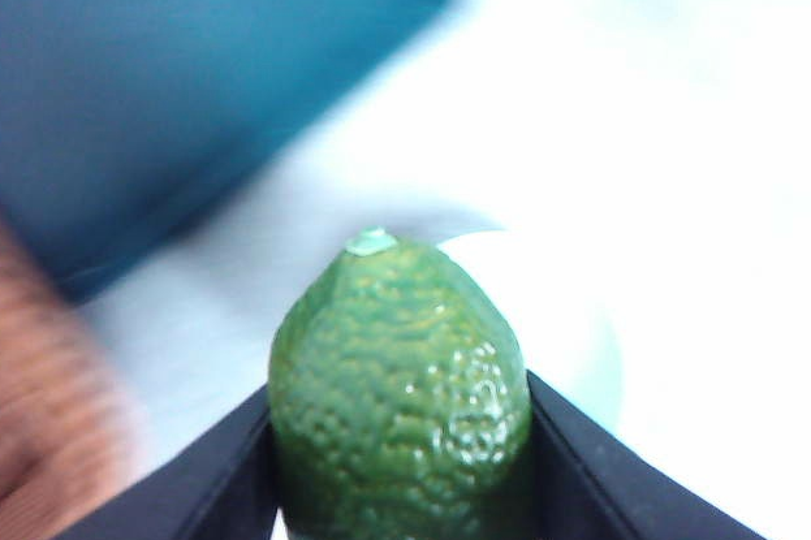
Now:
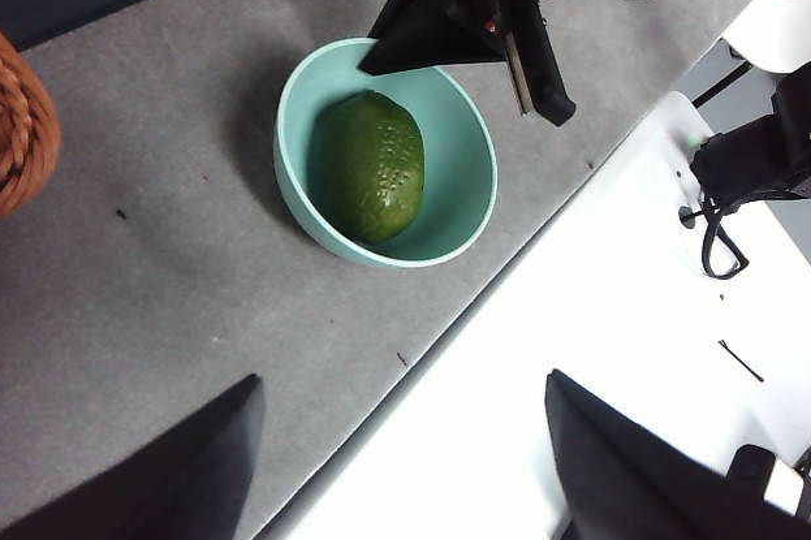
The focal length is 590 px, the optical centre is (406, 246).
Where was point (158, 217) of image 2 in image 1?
hidden
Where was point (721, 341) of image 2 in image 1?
out of view
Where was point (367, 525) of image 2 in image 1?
out of view
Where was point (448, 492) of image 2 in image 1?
out of view
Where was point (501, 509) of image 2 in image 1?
out of view
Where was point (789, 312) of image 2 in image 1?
out of view
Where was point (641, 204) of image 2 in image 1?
out of view
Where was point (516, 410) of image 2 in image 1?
out of view
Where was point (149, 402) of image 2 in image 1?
out of view
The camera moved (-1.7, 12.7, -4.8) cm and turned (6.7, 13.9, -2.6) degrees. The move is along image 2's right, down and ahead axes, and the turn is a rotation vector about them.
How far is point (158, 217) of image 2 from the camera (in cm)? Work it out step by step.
Match in image 1: hidden, so can't triangulate
Depth ≈ 27.9 cm
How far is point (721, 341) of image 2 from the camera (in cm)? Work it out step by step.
Match in image 1: out of view, so can't triangulate
Depth ≈ 46.4 cm
